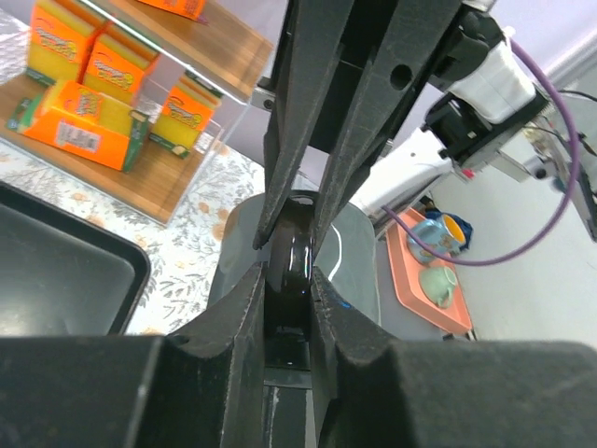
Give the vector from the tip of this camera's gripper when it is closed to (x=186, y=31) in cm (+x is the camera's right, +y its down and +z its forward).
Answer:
(-11.9, -24.1, 26.4)

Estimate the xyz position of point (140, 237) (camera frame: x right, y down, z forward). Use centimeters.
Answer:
(-21.7, 1.5, 52.5)

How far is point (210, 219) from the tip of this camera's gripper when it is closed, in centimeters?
49.5

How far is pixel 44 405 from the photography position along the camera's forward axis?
0.030m

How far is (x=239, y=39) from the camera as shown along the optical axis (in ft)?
1.596

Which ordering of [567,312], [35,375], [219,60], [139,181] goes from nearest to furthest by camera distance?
[35,375], [219,60], [139,181], [567,312]

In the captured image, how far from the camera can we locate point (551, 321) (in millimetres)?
1639

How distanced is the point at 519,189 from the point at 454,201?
45.8 centimetres

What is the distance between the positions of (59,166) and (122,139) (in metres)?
0.096

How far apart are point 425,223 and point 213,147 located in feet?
1.751

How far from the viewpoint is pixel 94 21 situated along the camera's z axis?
1.674ft

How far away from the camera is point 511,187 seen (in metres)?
2.210

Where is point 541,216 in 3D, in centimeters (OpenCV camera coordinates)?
(135.7, -6.2, 196.2)

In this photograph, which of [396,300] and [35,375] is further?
[396,300]

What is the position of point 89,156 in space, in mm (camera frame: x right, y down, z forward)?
(-291, -102, 523)

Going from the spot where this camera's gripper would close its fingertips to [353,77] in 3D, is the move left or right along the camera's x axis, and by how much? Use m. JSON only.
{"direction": "right", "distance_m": 0.029}

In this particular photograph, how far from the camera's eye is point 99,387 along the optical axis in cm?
3.1

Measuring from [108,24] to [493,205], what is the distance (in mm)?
2323

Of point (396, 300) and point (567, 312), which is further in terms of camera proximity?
point (567, 312)

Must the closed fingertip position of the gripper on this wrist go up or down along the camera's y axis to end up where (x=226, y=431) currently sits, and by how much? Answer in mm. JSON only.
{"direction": "down", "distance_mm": 17}

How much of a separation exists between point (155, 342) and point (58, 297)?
1.522 feet

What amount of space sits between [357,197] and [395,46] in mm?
414

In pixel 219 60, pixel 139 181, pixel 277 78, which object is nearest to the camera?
pixel 277 78

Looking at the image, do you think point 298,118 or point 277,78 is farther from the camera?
point 277,78

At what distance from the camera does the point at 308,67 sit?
5.35 inches

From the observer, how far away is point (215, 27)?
0.468 m

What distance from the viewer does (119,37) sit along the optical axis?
0.526 meters
